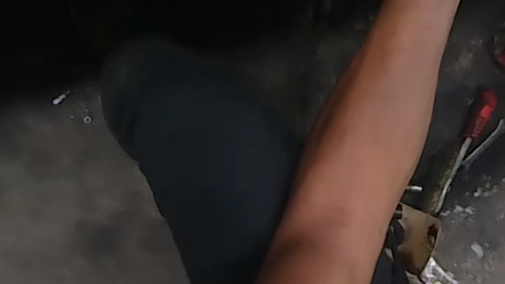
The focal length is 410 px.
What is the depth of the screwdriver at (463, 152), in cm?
71.4
